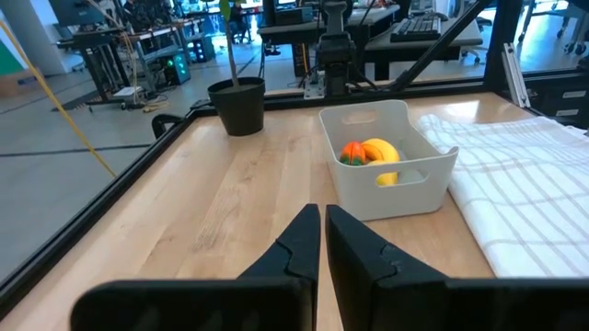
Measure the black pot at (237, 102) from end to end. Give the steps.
True size ≈ 9.6 cm
Opposite edges: (215, 106), (263, 106)
Apparent size = 263 − 215 = 48 px
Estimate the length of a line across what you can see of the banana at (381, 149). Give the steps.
True size ≈ 5.2 cm
Opposite edges: (363, 148), (396, 150)
Apparent size = √((396 − 363)² + (150 − 148)²) = 33 px
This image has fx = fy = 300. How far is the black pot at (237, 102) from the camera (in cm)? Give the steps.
Depth = focal length × true size ÷ apparent size = 300 × 9.6 ÷ 48 = 60.0 cm
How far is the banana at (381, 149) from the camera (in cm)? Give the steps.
Depth = focal length × true size ÷ apparent size = 300 × 5.2 ÷ 33 = 47.3 cm
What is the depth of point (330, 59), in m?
0.68
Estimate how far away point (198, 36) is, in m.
5.00
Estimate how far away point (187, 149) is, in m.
0.60
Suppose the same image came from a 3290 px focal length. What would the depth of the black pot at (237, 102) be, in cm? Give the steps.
Depth = focal length × true size ÷ apparent size = 3290 × 9.6 ÷ 48 = 658.0 cm
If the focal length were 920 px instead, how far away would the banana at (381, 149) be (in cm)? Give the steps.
Depth = focal length × true size ÷ apparent size = 920 × 5.2 ÷ 33 = 145.0 cm
